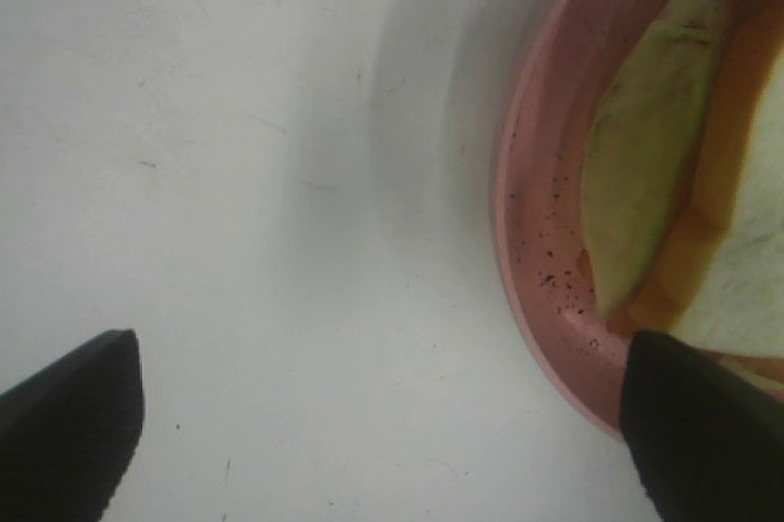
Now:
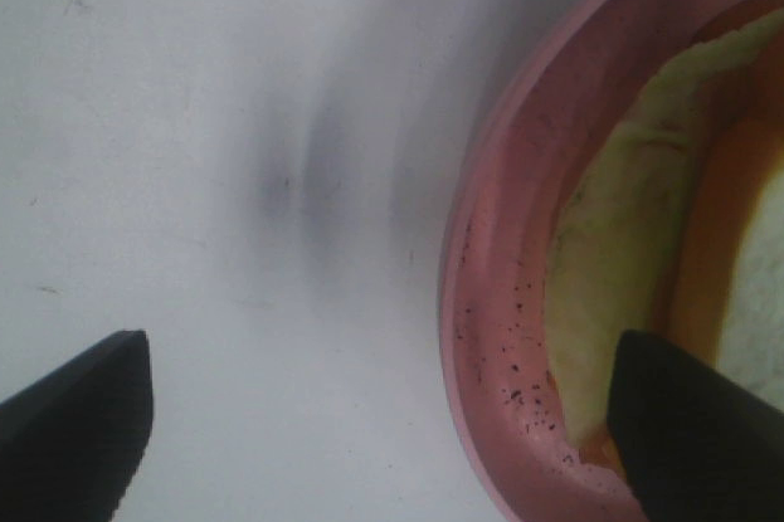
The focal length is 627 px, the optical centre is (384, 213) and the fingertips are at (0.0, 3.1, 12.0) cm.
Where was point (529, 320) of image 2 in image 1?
[564, 209]
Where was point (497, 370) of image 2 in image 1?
[534, 254]
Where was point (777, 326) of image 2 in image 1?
out of view
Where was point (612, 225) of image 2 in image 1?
[643, 113]
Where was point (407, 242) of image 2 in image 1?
[459, 138]
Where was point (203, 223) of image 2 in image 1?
[285, 110]
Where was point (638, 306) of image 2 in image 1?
[664, 184]
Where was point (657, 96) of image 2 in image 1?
out of view
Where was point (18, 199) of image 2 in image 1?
[129, 80]
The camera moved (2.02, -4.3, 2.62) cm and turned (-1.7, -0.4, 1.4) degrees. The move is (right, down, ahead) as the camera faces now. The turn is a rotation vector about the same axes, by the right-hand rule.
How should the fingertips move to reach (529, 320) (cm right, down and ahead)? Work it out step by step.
Same point in image 1: (564, 209)
Lens distortion: small
With the camera's turn undone = (564, 209) rotated by (1.7, 0.4, -1.4) degrees = (569, 186)
Parallax in y = 186 - 320 = -134 px
Pixels from centre = 186 - 213 = -27 px
Depth = (focal length * move down - pixels from centre * move ahead) / parallax = (627 * (-4.3) - (-27) * 2.62) / (-134) = (-2696.1 - (-70.74)) / (-134) = -2625.36 / (-134) = 19.6 cm
Right of the camera = (x - centre x) * depth / focal length = (529 - 384) * 19.6 / 627 = 4.5 cm
Down from the camera = (y - centre y) * depth / focal length = (320 - 213) * 19.6 / 627 = 3.3 cm
From the fingertips = (right, down, depth) - fingertips = (4.5, 3.3, 19.6) - (0.0, 3.1, 12.0) = (4.5, 0.2, 7.6) cm
Would the fingertips close on that exact spot? no
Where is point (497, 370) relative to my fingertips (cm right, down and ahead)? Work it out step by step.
Same point in image 1: (534, 254)
Lens distortion: small
With the camera's turn undone = (534, 254) rotated by (1.7, 0.4, -1.4) degrees = (539, 232)
Parallax in y = 232 - 370 = -138 px
Pixels from centre = 232 - 213 = 19 px
Depth = (focal length * move down - pixels from centre * move ahead) / parallax = (627 * (-4.3) - 19 * 2.62) / (-138) = (-2696.1 - 49.78) / (-138) = -2745.88 / (-138) = 19.9 cm
Right of the camera = (x - centre x) * depth / focal length = (497 - 384) * 19.9 / 627 = 3.6 cm
Down from the camera = (y - centre y) * depth / focal length = (370 - 213) * 19.9 / 627 = 5.0 cm
From the fingertips = (right, down, depth) - fingertips = (3.6, 5.0, 19.9) - (0.0, 3.1, 12.0) = (3.6, 1.9, 7.9) cm
Would the fingertips close on that exact spot? no
